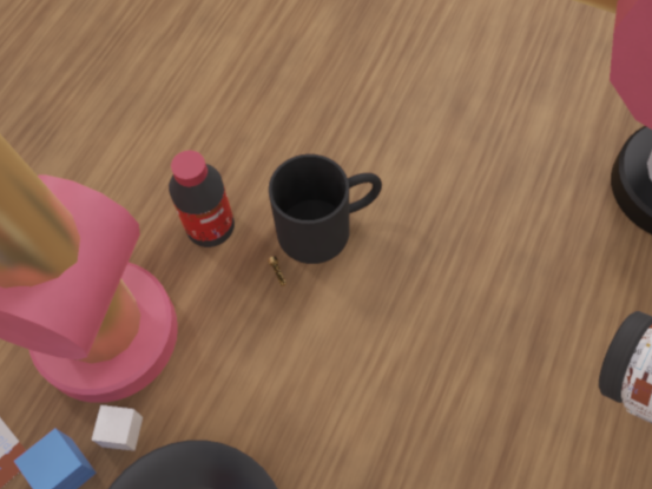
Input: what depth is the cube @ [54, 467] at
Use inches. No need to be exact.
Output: about 25 in
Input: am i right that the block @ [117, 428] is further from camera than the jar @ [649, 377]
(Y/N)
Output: Y
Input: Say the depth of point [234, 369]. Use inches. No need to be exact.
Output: about 28 in
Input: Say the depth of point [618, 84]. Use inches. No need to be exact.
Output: about 10 in
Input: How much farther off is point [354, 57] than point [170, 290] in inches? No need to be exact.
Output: about 5 in
